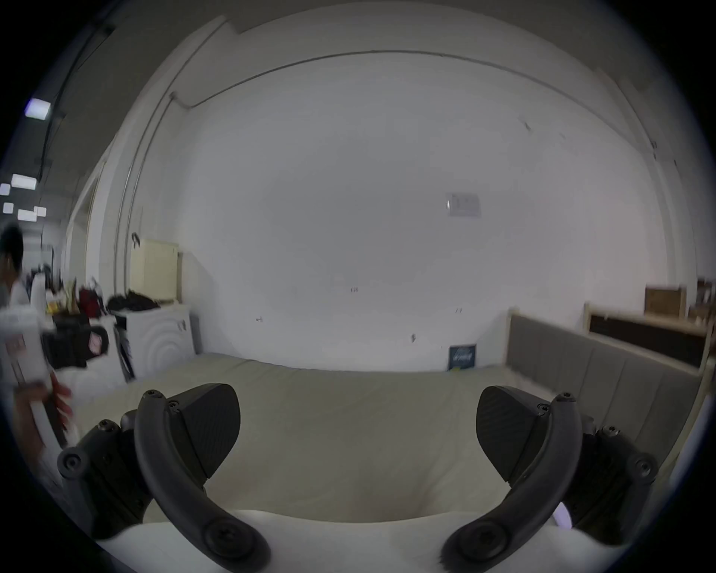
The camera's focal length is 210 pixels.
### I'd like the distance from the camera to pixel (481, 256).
43.4 in

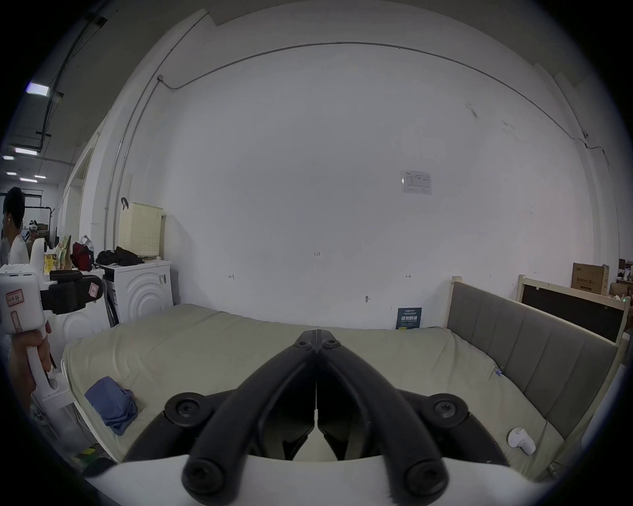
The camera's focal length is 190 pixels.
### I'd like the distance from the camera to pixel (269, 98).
48.0 in

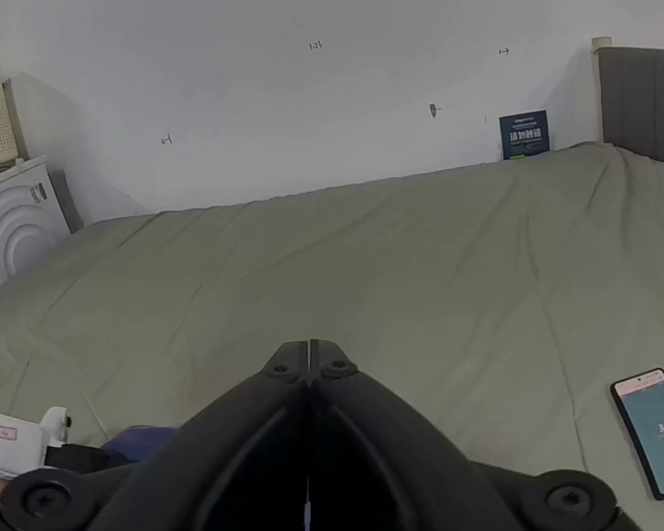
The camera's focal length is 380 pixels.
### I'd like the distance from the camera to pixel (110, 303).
30.5 in

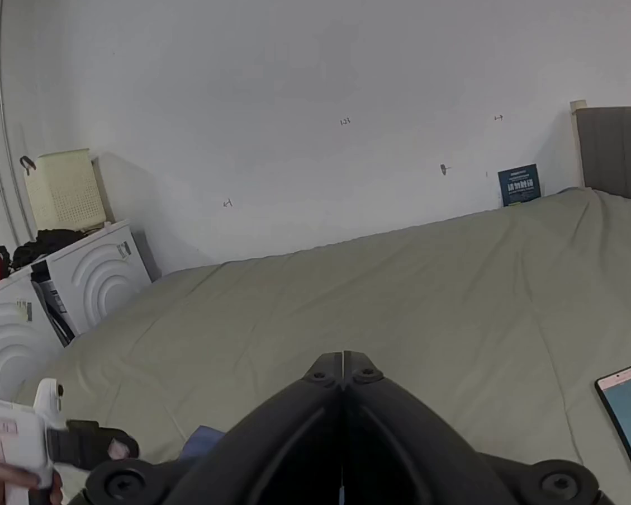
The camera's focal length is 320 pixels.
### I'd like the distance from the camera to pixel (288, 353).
25.2 in

